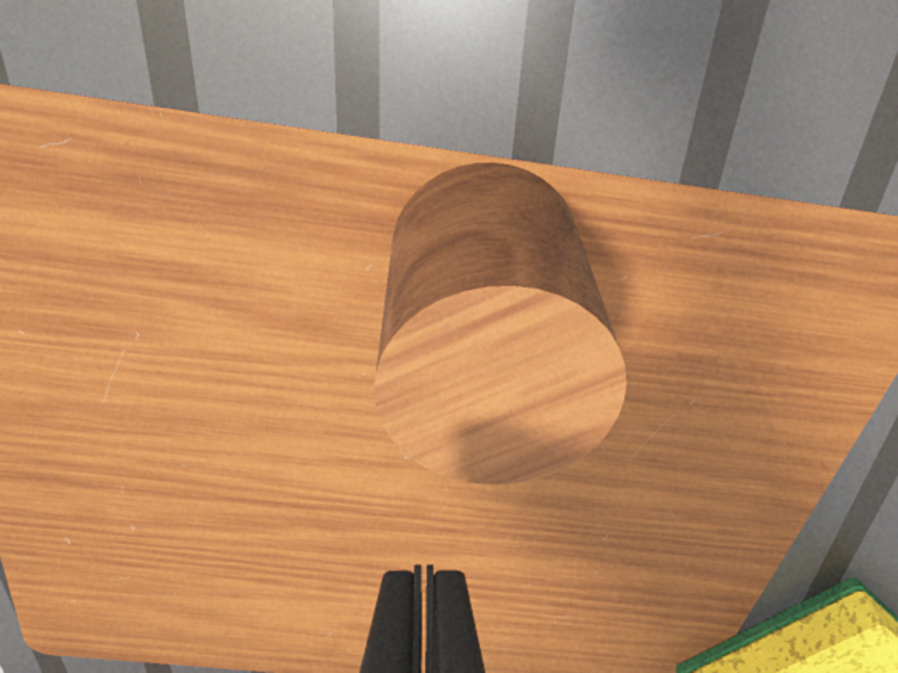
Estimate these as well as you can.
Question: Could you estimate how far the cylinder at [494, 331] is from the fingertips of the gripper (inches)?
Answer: About 2.4 inches.

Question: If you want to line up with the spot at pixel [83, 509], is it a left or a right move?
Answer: It's left for the spot at pixel [83, 509].

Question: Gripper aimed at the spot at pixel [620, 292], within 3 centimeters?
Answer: no

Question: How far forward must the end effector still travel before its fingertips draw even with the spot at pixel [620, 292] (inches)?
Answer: Close to 5.0 inches.

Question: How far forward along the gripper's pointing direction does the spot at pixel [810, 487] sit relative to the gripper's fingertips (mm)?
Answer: Something like 129 millimeters.

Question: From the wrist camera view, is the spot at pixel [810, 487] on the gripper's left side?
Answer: no

